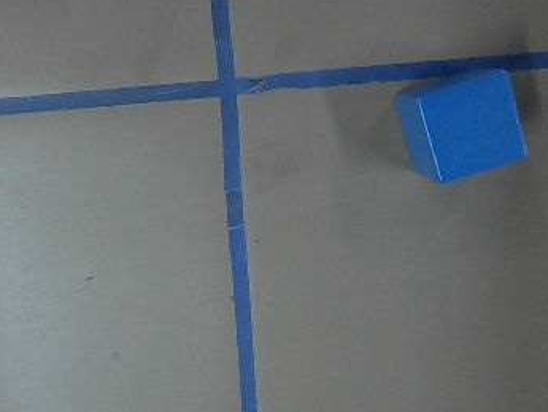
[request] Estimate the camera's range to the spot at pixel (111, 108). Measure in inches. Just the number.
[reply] 16.9
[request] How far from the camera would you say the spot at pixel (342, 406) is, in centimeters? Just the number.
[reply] 47.5
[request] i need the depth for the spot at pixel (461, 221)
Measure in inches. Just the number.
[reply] 18.1
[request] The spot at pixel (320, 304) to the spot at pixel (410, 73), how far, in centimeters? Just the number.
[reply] 14.8
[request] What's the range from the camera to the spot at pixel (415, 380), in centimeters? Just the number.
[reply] 47.7
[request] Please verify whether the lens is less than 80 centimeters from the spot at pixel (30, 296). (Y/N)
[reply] Y
